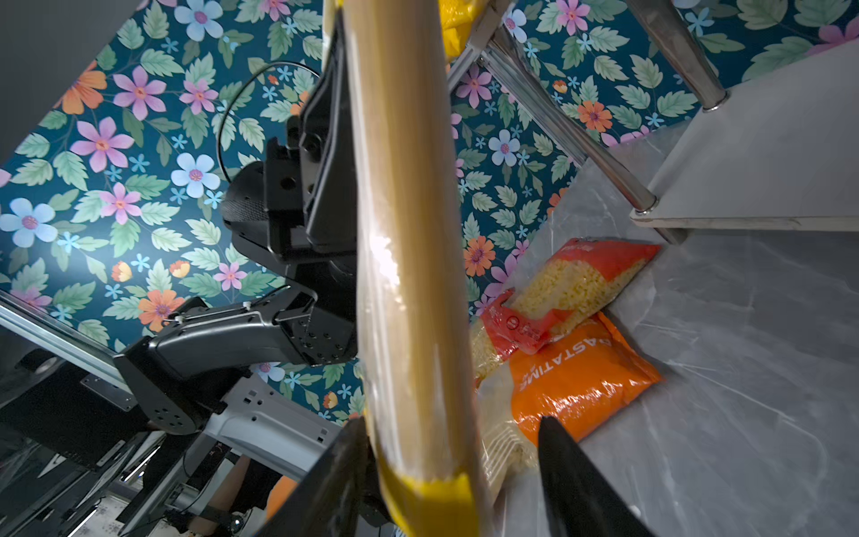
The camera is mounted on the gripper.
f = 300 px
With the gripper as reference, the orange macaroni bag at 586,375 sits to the right.
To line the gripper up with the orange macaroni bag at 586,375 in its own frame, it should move 154mm to the right and 171mm down.
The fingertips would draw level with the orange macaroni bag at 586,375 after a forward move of 181mm.
